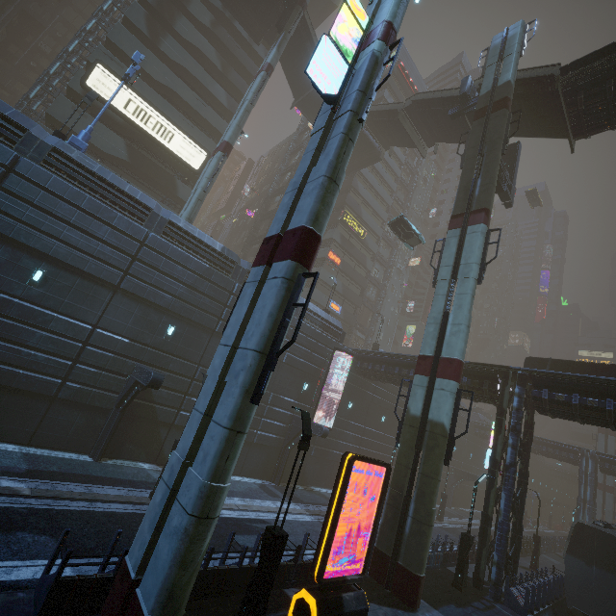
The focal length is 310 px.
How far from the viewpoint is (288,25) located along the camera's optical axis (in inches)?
1093

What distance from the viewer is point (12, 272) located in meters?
14.0

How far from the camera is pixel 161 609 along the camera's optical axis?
19.3 ft

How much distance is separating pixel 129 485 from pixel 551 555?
140 ft

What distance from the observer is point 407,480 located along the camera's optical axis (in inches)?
555

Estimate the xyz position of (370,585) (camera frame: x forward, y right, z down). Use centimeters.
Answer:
(1270, 256, 1145)

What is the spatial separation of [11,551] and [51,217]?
13.5 meters

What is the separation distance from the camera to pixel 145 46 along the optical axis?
1152 inches

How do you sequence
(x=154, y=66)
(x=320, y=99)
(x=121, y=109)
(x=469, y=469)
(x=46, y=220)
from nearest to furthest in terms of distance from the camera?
(x=46, y=220) → (x=121, y=109) → (x=154, y=66) → (x=320, y=99) → (x=469, y=469)

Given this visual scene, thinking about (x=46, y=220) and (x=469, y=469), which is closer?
(x=46, y=220)

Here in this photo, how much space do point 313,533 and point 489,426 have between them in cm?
4193

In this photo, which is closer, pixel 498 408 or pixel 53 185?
pixel 53 185

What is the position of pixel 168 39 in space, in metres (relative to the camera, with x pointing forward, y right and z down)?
(29.48, -13.31, -25.66)

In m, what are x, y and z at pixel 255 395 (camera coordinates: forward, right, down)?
(7.06, -1.20, 2.00)

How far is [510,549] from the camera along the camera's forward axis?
17859 mm

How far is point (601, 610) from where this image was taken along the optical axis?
17.8 meters

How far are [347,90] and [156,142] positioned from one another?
2471cm

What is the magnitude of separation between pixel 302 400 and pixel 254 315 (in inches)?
727

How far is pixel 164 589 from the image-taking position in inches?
235

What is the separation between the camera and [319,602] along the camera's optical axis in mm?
8703

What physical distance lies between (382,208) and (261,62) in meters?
24.9

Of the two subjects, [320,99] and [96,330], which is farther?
[320,99]

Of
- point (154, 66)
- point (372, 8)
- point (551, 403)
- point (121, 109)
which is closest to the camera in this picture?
point (372, 8)
